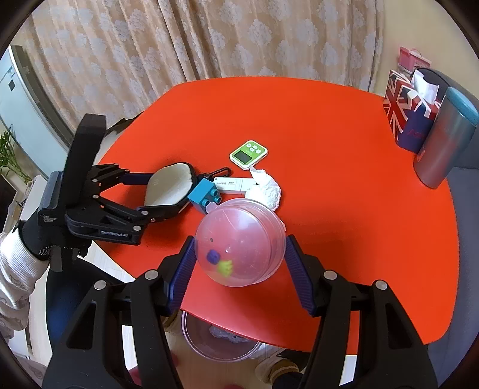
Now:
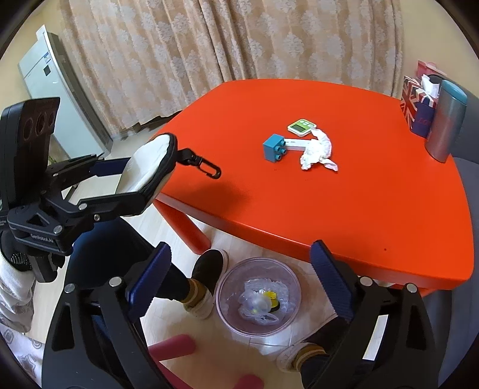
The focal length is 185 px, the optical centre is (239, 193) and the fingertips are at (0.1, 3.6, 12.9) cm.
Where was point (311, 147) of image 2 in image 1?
[252, 195]
